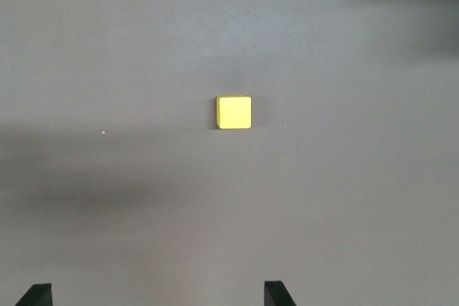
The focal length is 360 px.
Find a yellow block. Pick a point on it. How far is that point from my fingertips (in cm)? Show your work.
Where the fingertips would meet: pixel (158, 288), depth ≈ 16.4 cm
Yellow block: pixel (232, 109), depth ≈ 56.5 cm
Forward = object depth − fingertip depth = 56.5 − 16.4 = 40.1 cm
Right of the fingertips ≈ 9.0 cm
Down from the fingertips ≈ -13.6 cm
Straight-line distance = √(forward² + right² + down²) = √(40.1² + 9.0² + (-13.6)²) = 43.3 cm
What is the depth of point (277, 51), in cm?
58.7
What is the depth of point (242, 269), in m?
0.681
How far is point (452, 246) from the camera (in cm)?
66.3
